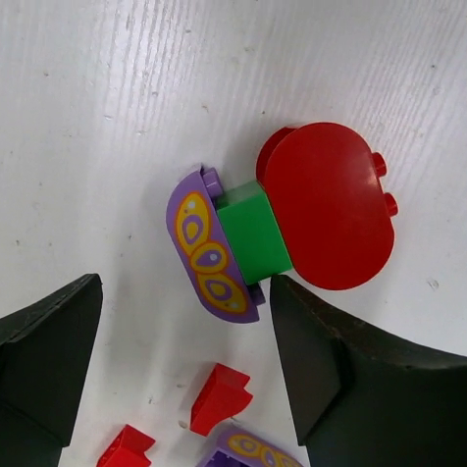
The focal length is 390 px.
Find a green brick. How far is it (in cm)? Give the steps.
Location: (244, 210)
Edge pixels: (229, 241), (275, 223)
Span in the image = sqrt((275 - 229)**2 + (241 - 223)**2) = 49 px
Real span ~ 1.8 cm
Distance from the camera = focal length * real span / span in the image = 390 * 1.8 / 49 = 14.3 cm
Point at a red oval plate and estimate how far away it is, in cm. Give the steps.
Location: (331, 206)
Edge pixels: (303, 127), (366, 281)
Span in the image = sqrt((366 - 303)**2 + (281 - 127)**2) = 166 px
Real span ~ 6.3 cm
Distance from the camera = focal length * real span / span in the image = 390 * 6.3 / 166 = 14.8 cm
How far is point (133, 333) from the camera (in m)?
0.189
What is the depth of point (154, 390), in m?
0.198
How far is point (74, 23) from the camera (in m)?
0.149
